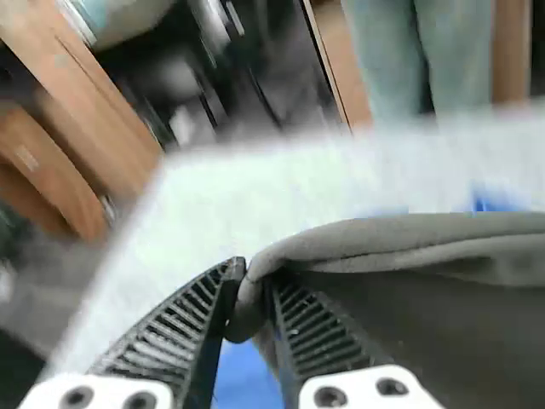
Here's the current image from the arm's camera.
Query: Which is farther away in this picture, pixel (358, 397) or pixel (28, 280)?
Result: Pixel (28, 280)
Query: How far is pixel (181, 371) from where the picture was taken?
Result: Roughly 0.3 feet
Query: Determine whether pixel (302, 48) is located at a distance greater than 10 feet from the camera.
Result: No
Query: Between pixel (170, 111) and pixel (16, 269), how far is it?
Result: Roughly 4.3 feet
